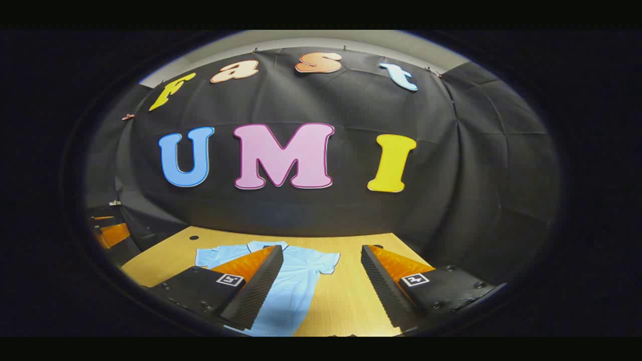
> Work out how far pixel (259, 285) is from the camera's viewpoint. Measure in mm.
75 millimeters
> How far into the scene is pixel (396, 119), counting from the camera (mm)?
486 millimeters
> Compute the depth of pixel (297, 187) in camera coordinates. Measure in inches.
23.1 inches
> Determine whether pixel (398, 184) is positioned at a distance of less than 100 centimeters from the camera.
yes
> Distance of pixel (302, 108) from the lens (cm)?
45.9 centimeters
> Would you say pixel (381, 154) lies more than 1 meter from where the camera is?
no
